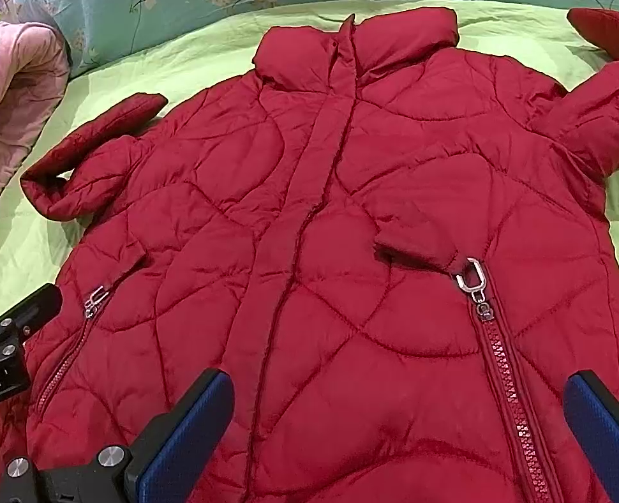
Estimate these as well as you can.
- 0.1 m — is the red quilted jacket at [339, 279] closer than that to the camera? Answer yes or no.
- no
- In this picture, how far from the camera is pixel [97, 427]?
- about 0.225 m
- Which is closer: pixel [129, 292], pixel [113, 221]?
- pixel [129, 292]
